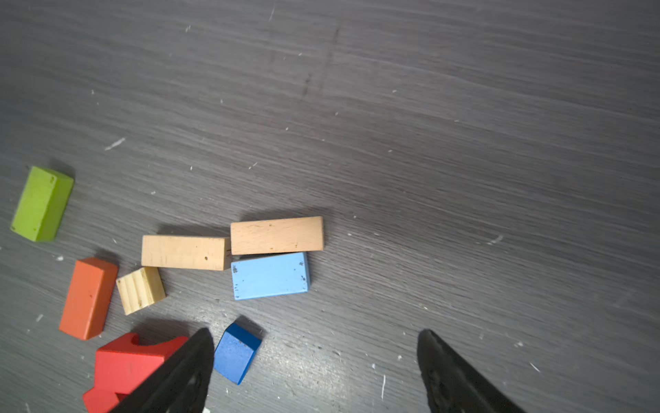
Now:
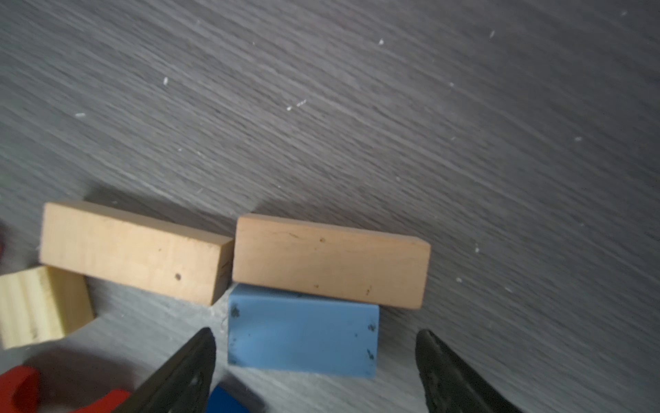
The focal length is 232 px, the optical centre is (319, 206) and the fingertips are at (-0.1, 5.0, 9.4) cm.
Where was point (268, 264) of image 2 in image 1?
[247, 242]
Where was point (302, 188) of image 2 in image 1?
[262, 204]
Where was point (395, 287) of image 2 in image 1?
[309, 240]
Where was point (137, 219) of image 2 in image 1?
[184, 235]
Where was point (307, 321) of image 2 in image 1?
[269, 267]
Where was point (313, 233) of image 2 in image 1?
[265, 222]
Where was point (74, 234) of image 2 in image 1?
[156, 247]
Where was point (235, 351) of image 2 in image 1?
[238, 290]
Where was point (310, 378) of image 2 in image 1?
[282, 308]
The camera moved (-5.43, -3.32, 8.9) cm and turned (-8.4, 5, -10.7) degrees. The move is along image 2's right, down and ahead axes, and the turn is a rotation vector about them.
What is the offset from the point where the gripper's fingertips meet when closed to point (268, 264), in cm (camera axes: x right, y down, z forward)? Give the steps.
Match in image 1: (247, 242)
Lens distortion: small
Corrected for the turn = (247, 242) rotated by (8.4, -5, 10.7) degrees = (222, 192)
Disparity in y = 192 - 264 = -72 px
Pixels from centre = 192 - 206 = -14 px
Depth = (focal length * move down - pixels from centre * move ahead) / disparity = (232 * (-3.32) - (-14) * 8.9) / (-72) = (-770.24 - (-124.6)) / (-72) = -645.64 / (-72) = 9.0 cm
Right of the camera ≈ -1.9 cm
Down from the camera ≈ 2.1 cm
Offset = (right, down, depth) - fingertips = (-1.9, 2.1, 9.0) - (-0.1, 5.0, 9.4) = (-1.8, -2.9, -0.4) cm
Between the fingers? no
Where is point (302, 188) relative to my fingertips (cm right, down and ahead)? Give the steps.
Match in image 1: (262, 204)
Lens distortion: small
Corrected for the turn = (262, 204) rotated by (8.4, -5, 10.7) degrees = (244, 156)
Disparity in x = 244 - 302 = -58 px
Pixels from centre = 244 - 319 = -75 px
Depth = (focal length * move right - pixels from centre * move ahead) / disparity = (232 * (-5.43) - (-75) * 8.9) / (-58) = (-1259.76 - (-667.5)) / (-58) = -592.26 / (-58) = 10.2 cm
Right of the camera = (x - centre x) * depth / focal length = (302 - 319) * 10.2 / 232 = -0.7 cm
Down from the camera = (y - centre y) * depth / focal length = (188 - 206) * 10.2 / 232 = -0.8 cm
Offset = (right, down, depth) - fingertips = (-0.7, -0.8, 10.2) - (-0.1, 5.0, 9.4) = (-0.6, -5.8, 0.8) cm
Between the fingers? no
